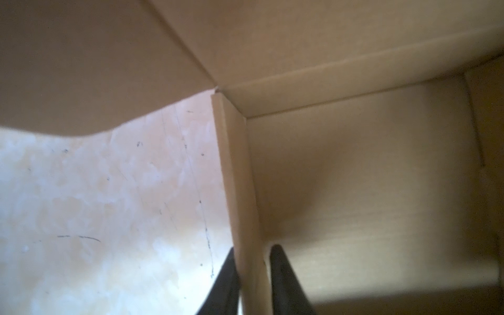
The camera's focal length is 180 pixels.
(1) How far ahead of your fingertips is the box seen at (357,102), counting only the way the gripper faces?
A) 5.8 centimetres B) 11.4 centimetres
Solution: A) 5.8 centimetres
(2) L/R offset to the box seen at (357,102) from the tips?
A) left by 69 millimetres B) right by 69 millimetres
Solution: B) right by 69 millimetres
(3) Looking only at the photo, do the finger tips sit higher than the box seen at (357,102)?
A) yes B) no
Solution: B) no
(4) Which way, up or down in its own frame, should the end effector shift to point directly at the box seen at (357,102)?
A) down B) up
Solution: B) up
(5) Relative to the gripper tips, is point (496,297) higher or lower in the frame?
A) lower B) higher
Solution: A) lower
